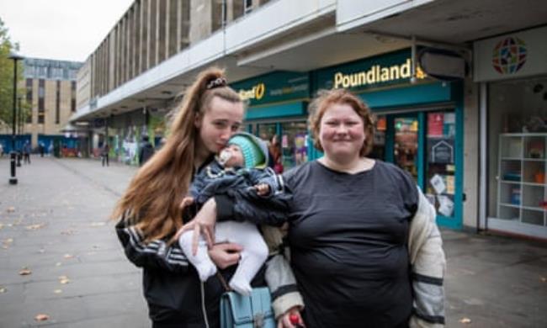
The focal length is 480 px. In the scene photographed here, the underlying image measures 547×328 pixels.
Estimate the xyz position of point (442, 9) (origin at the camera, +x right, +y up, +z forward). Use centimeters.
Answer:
(233, 213, 668)

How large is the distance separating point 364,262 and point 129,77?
35.9 meters

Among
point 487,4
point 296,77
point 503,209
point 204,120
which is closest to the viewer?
point 204,120

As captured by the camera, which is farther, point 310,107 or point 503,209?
point 503,209

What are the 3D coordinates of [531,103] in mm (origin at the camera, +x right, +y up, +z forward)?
(4448, 1038, 8344)

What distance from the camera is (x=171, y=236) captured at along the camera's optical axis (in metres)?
1.76

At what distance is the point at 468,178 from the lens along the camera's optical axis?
9.09 m

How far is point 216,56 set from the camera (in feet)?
43.7

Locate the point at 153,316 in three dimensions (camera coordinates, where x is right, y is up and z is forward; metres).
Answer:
(-0.44, -0.56, 1.77)

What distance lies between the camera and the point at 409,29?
25.7 feet

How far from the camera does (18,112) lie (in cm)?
4825

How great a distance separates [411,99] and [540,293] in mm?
5529

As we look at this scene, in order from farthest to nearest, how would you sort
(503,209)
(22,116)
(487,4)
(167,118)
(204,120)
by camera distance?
(22,116) > (503,209) > (487,4) > (167,118) > (204,120)

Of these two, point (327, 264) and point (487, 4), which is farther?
point (487, 4)

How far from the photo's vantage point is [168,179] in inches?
71.9

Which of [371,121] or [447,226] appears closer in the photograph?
[371,121]

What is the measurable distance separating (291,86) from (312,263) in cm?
1294

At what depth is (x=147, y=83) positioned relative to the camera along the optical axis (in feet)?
66.3

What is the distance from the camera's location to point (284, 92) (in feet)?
49.1

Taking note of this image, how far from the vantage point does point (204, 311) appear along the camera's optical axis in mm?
1725

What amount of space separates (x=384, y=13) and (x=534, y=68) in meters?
2.80

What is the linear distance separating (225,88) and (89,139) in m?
64.1

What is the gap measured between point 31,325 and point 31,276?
1.76 m
